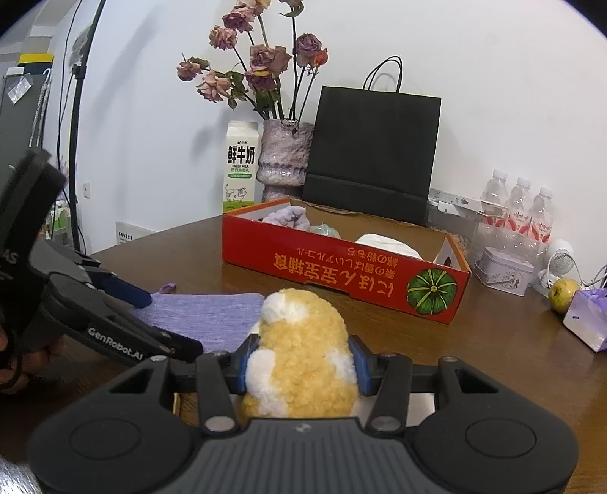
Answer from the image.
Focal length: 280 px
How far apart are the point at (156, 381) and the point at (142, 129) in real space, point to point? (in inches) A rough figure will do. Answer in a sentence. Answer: The Euclidean distance from the point at (156, 381) to the point at (142, 129) measures 46 in.
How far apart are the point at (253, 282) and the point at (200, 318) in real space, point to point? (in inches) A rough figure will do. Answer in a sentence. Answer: The Euclidean distance from the point at (253, 282) to the point at (200, 318) measures 4 in.
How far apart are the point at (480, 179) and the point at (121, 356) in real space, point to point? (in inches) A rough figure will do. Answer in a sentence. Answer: The Euclidean distance from the point at (480, 179) to the point at (121, 356) measures 27 in.
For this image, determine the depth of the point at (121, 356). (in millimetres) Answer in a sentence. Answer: The camera is separated from the point at (121, 356) by 125 mm.
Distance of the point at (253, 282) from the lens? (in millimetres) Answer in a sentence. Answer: The point at (253, 282) lies at roughly 356 mm from the camera.
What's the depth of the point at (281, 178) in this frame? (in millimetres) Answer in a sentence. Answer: Along the camera's viewing axis, the point at (281, 178) is 581 mm out.
